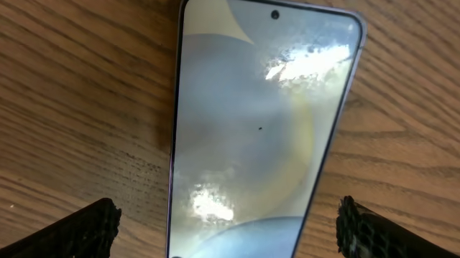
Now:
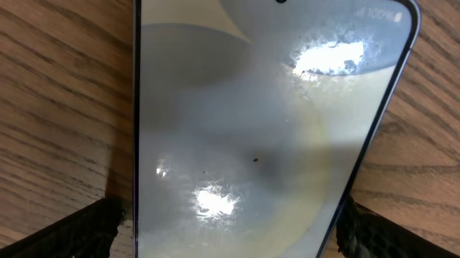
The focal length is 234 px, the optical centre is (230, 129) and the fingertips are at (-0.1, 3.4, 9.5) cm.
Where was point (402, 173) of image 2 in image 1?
[367, 138]
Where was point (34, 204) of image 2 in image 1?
[89, 173]
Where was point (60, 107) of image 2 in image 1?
[116, 95]
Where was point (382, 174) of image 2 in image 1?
[352, 139]
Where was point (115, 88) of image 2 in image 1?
[157, 81]
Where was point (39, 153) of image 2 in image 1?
[97, 132]
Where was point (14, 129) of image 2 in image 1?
[80, 113]
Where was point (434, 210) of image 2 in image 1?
[393, 167]
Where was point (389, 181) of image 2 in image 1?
[357, 145]
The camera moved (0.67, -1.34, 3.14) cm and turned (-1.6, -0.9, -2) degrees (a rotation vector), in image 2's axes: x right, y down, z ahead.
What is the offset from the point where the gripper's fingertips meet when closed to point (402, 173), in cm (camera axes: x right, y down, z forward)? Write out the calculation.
Same point in image 1: (367, 138)
Lens distortion: small
Corrected for the turn = (367, 138) rotated by (1.6, 0.9, 2) degrees = (372, 136)
Parallax in y = 136 - 173 = -37 px
Pixels from centre = 136 - 129 = 7 px
Depth = (focal length * move down - pixels from centre * move ahead) / parallax = (234 * (-1.34) - 7 * 3.14) / (-37) = (-313.56 - 21.98) / (-37) = -335.54 / (-37) = 9.1 cm
Right of the camera = (x - centre x) * depth / focal length = (402 - 230) * 9.1 / 234 = 6.7 cm
Down from the camera = (y - centre y) * depth / focal length = (173 - 129) * 9.1 / 234 = 1.7 cm
Offset = (right, down, depth) - fingertips = (6.7, 1.7, 9.1) - (-0.1, 3.4, 9.5) = (6.8, -1.7, -0.4) cm
Would the fingertips close on that exact spot? no
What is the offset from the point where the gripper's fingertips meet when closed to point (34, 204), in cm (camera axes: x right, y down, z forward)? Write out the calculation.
Same point in image 1: (89, 173)
Lens distortion: small
Corrected for the turn = (89, 173) rotated by (1.6, 0.9, 2) degrees = (93, 161)
Parallax in x = 93 - 34 = 59 px
Pixels from centre = 93 - 230 = -137 px
Depth = (focal length * move right - pixels from centre * move ahead) / parallax = (234 * 0.67 - (-137) * 3.14) / 59 = (156.78 - (-430.18)) / 59 = 586.96 / 59 = 9.9 cm
Right of the camera ≈ -8.5 cm
Down from the camera ≈ 3.2 cm
Offset = (right, down, depth) - fingertips = (-8.5, 3.2, 9.9) - (-0.1, 3.4, 9.5) = (-8.4, -0.2, 0.4) cm
Would the fingertips close on that exact spot? no
